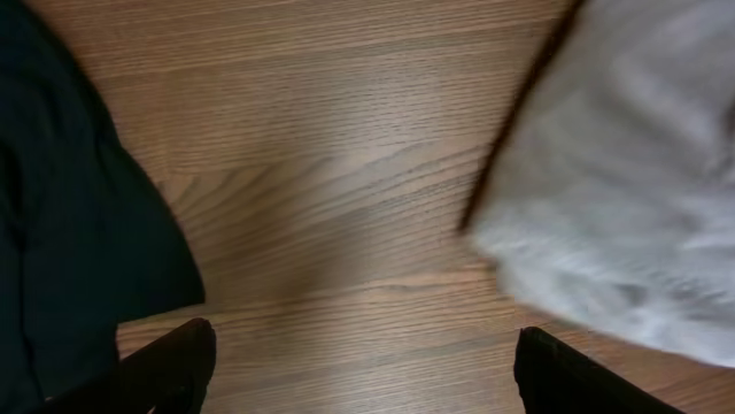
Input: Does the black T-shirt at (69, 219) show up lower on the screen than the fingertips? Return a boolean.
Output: false
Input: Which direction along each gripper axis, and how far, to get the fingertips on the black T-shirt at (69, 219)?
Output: 24.1 centimetres left, 6.7 centimetres down, 19.2 centimetres forward
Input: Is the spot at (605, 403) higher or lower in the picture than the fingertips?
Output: lower
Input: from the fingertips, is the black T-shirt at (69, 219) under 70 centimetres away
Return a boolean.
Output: true
